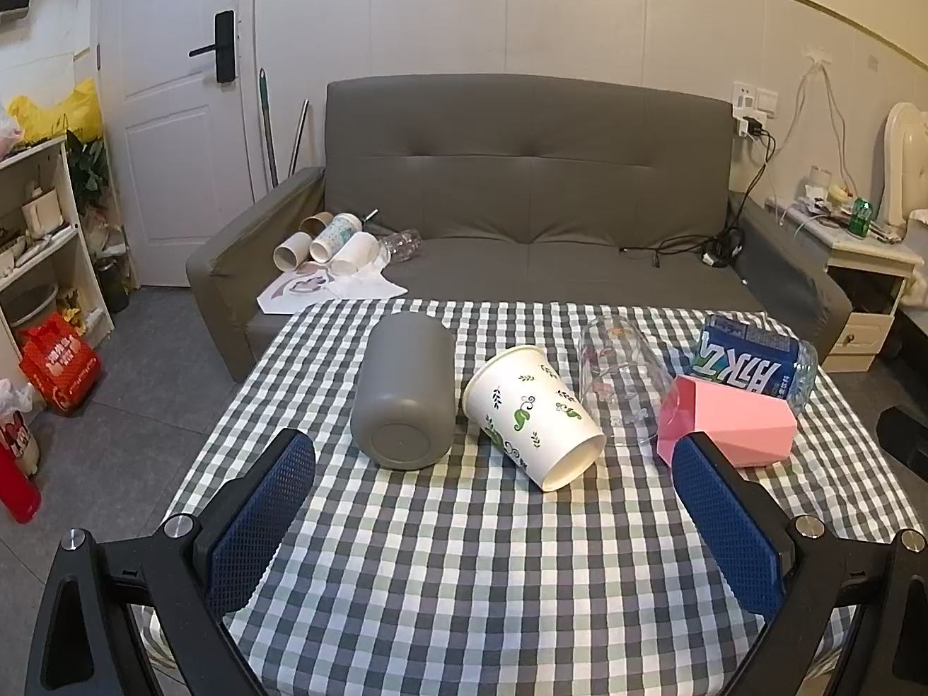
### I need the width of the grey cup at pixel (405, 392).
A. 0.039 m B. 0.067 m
B

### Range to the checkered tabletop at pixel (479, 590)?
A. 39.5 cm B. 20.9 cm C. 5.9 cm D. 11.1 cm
B

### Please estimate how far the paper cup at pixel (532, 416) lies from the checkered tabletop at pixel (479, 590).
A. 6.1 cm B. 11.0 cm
B

